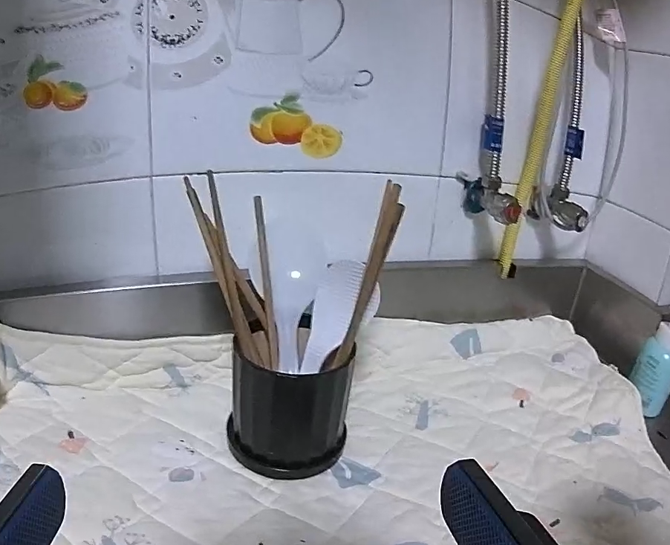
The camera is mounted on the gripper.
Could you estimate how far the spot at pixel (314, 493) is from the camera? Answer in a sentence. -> From the lens, the spot at pixel (314, 493) is about 35.4 centimetres away.
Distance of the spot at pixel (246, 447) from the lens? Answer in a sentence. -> The depth of the spot at pixel (246, 447) is 37.0 centimetres.
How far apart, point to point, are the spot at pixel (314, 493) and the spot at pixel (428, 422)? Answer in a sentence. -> The Euclidean distance from the spot at pixel (314, 493) to the spot at pixel (428, 422) measures 15.7 centimetres.
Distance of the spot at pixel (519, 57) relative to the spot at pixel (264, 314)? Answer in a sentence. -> distance from the spot at pixel (264, 314) to the spot at pixel (519, 57) is roughly 46.0 centimetres
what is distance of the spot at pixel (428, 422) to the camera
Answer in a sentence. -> Looking through the camera, the spot at pixel (428, 422) is about 45.8 centimetres away.
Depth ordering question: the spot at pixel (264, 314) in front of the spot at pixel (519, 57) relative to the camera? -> yes
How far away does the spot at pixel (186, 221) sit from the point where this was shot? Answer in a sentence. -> The spot at pixel (186, 221) is at a depth of 45.6 centimetres.
